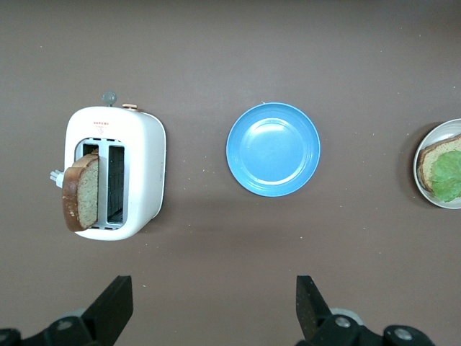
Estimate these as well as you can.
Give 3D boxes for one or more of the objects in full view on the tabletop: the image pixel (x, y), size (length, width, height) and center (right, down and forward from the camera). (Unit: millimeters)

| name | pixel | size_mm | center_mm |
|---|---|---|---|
| blue plate | [273, 149] | [193, 193, 22] | [91, -49, 601] |

